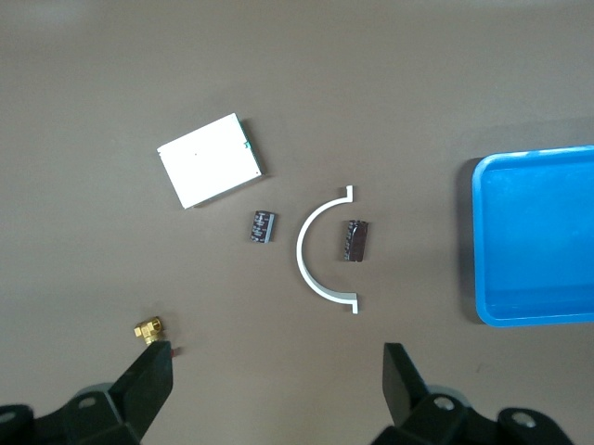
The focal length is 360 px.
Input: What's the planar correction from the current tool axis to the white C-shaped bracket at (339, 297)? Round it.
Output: 7 cm right, 8 cm down.
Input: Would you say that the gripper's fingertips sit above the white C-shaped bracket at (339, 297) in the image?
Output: No.
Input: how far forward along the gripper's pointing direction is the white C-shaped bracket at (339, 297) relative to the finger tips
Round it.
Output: 40 cm.
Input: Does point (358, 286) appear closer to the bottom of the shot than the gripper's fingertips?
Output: No.
